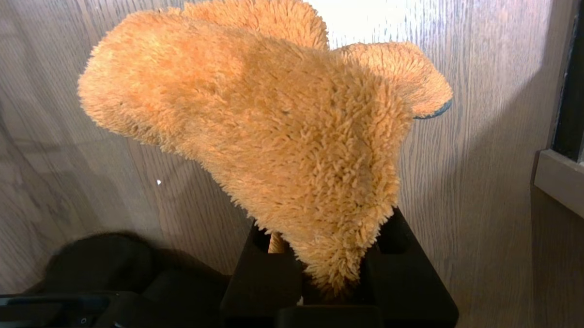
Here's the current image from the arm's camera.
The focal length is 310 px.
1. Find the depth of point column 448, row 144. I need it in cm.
44.5 centimetres.
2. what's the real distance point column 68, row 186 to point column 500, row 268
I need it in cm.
72.8 centimetres.
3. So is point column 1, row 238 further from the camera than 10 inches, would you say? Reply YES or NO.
YES.
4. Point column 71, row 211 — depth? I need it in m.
0.495 metres.
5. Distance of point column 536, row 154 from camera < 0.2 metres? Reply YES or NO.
NO.
